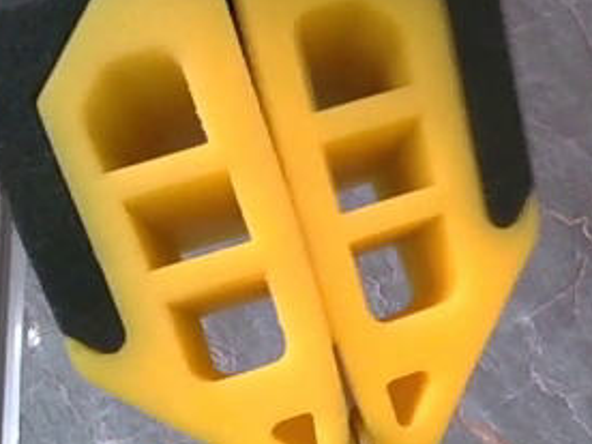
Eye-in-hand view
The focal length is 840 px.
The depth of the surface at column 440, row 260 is 10 cm.
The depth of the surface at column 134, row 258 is 9 cm.
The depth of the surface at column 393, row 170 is 10 cm.
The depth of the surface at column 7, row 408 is 35 cm.
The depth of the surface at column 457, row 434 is 30 cm.
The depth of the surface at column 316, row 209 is 9 cm.
